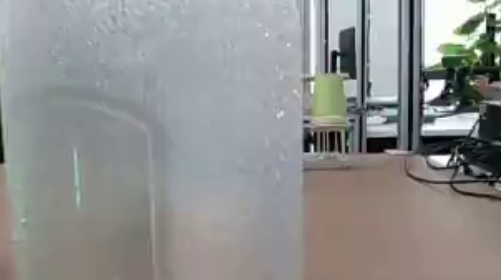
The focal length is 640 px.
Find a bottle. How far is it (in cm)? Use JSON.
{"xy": [150, 53], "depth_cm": 15.6}
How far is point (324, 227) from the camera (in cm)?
77.9
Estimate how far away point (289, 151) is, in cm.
17.9
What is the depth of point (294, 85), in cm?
17.9
